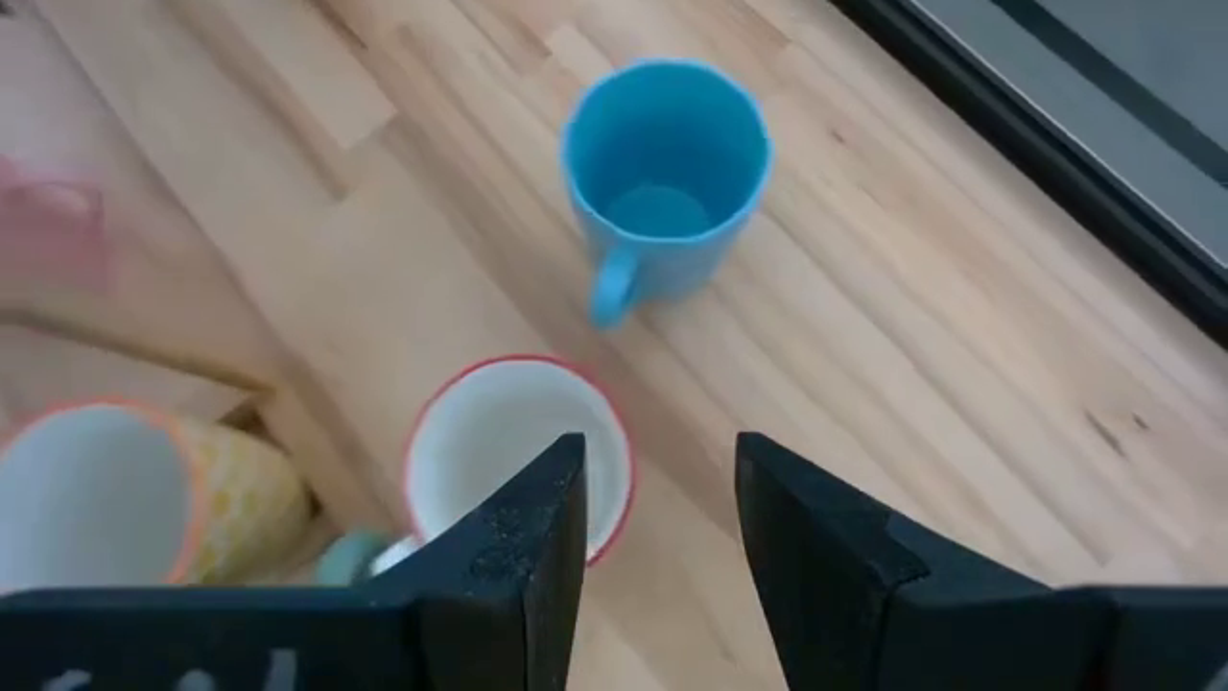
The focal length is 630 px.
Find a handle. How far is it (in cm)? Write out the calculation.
Pixel: (616, 275)
Edges: (608, 326), (618, 250)
Apparent span = sqrt((618 - 608)^2 + (326 - 250)^2) = 77 px
True span ≈ 3.2 cm
Distance from the camera = focal length * true span / apparent span = 630 * 3.2 / 77 = 26.2 cm
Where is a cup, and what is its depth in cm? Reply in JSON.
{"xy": [150, 500], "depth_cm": 27.0}
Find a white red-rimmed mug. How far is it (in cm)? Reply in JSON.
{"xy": [519, 400], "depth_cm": 23.0}
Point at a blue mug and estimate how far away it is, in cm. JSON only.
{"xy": [666, 144], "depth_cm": 32.1}
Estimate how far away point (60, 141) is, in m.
0.378
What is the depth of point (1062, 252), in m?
0.348
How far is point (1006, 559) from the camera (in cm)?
31.1
